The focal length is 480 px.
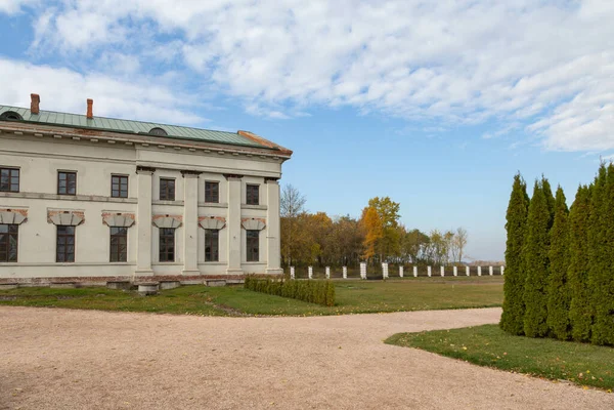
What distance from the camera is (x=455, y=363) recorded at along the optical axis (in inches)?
336

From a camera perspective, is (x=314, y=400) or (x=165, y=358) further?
(x=165, y=358)

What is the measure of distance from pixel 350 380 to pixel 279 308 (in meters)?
10.5

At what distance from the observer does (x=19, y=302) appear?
19.0 m

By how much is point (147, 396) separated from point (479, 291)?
25.5 m

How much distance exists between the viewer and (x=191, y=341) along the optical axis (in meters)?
10.4

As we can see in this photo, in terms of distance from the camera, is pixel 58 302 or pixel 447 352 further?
pixel 58 302

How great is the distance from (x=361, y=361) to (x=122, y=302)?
13.5 metres

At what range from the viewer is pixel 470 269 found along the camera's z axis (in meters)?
57.6

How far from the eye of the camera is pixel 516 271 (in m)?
11.8

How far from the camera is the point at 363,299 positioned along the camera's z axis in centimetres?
2108

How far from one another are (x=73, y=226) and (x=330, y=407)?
977 inches

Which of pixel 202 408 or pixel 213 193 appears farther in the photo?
pixel 213 193

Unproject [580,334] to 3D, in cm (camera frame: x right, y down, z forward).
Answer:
(593, 280, 1029)

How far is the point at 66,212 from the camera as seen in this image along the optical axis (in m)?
26.6

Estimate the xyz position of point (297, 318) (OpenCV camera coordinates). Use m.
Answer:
(-0.31, 3.57, 15.01)

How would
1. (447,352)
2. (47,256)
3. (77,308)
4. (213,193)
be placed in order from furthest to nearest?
(213,193) → (47,256) → (77,308) → (447,352)

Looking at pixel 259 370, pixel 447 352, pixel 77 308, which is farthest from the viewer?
pixel 77 308

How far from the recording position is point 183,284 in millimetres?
28609

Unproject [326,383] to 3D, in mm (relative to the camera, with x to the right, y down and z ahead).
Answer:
(294, 2635, 7012)

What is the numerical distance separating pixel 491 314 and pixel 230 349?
1098cm

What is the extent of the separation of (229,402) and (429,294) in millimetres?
20433

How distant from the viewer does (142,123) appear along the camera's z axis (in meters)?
32.6
